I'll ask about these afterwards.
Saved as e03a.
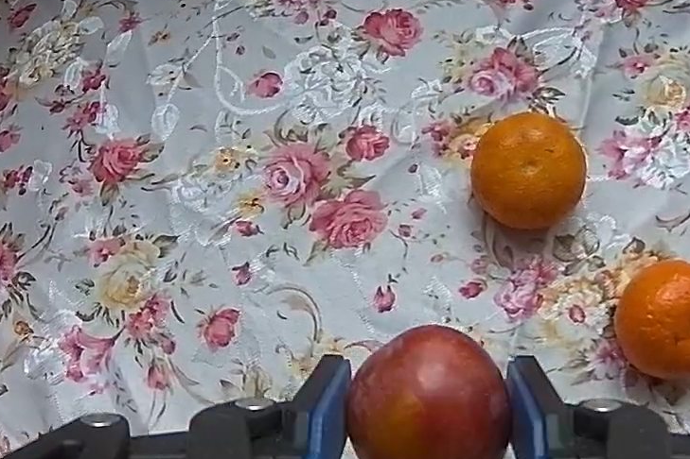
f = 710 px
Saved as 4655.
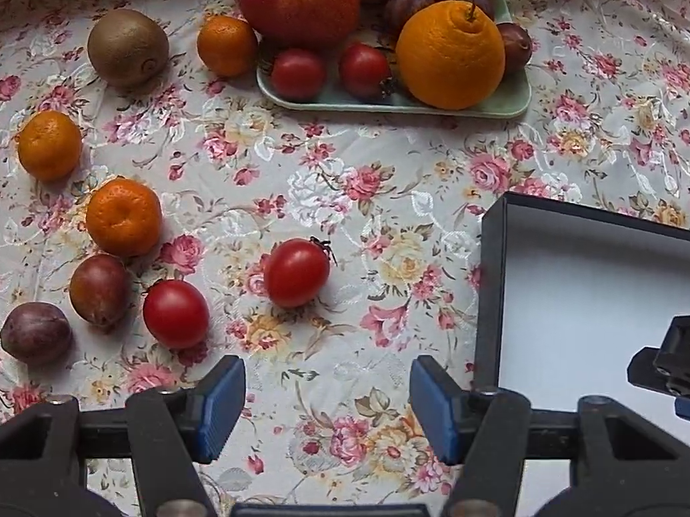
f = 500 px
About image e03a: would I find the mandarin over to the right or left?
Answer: right
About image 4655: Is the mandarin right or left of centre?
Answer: left
